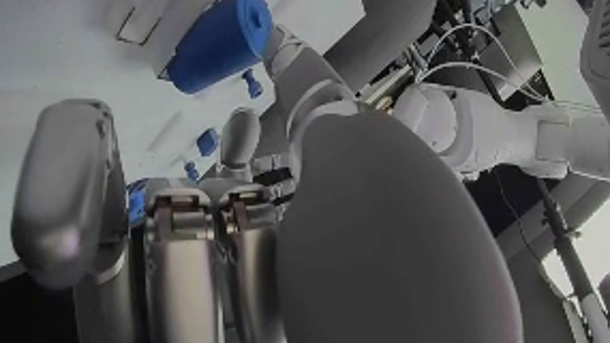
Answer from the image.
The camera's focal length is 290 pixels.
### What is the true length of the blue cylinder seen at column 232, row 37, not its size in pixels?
0.065 m

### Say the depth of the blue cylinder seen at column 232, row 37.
0.134 m

